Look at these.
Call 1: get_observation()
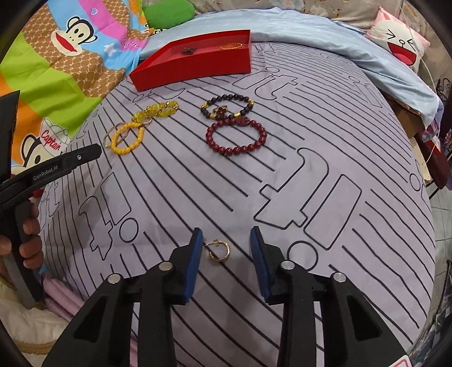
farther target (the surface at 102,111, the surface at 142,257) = the surface at 102,111
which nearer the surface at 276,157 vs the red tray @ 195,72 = the surface at 276,157
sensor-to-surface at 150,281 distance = 64 millimetres
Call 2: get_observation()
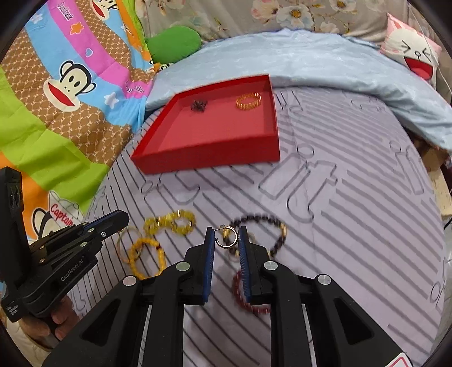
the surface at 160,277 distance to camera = 65 millimetres
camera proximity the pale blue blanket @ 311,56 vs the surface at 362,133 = the surface at 362,133
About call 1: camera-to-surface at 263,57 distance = 295 millimetres
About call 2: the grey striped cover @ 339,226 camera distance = 163 millimetres
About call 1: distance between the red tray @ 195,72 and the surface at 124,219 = 268 millimetres
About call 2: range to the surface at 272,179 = 222 millimetres
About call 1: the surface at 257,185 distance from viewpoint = 155 millimetres
